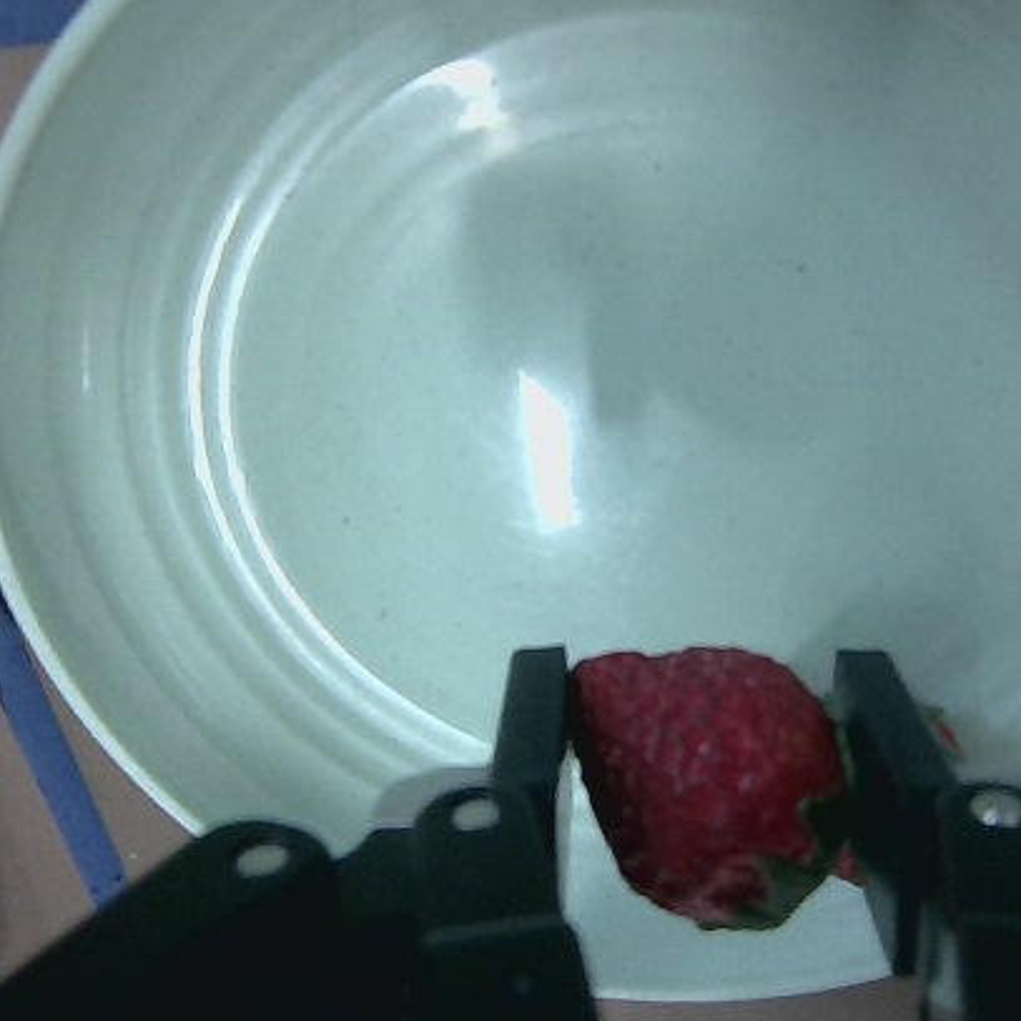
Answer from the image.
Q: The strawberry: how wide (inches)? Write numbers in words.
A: one inch
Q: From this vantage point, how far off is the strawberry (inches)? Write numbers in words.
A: five inches
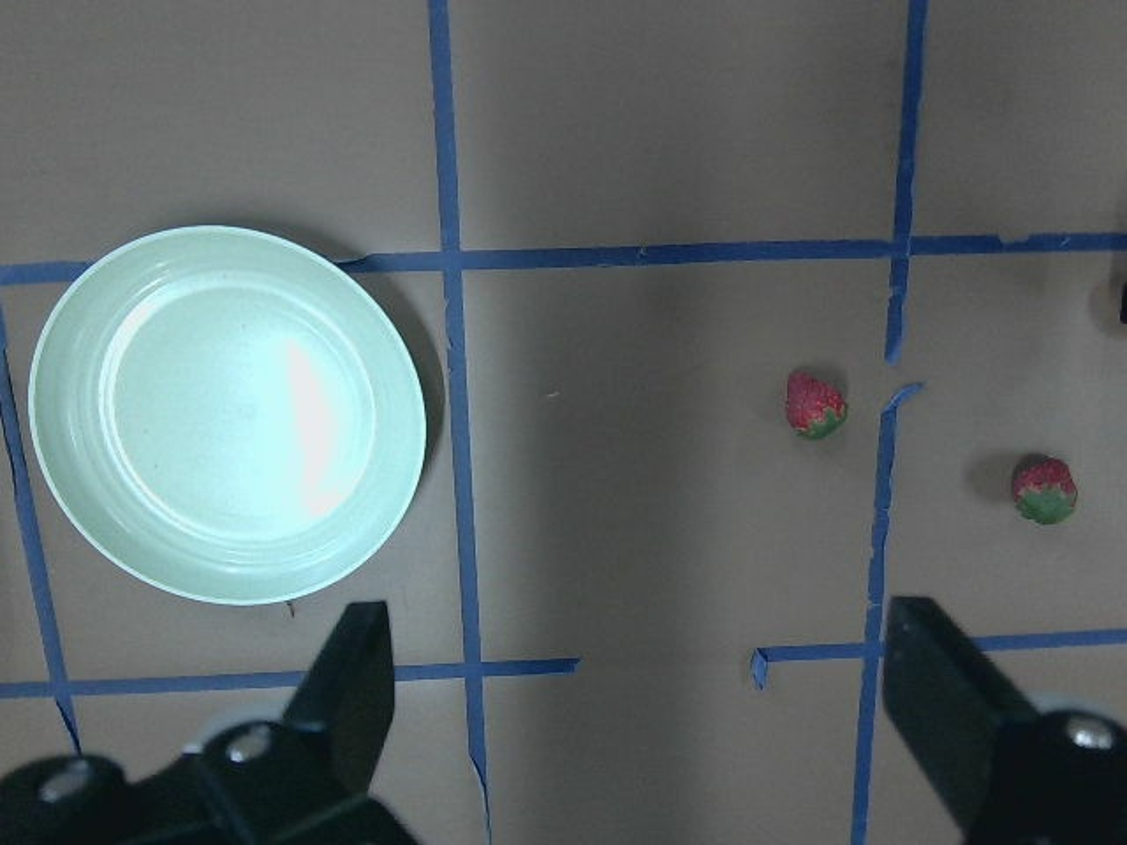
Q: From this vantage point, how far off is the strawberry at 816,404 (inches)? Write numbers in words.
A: seventeen inches
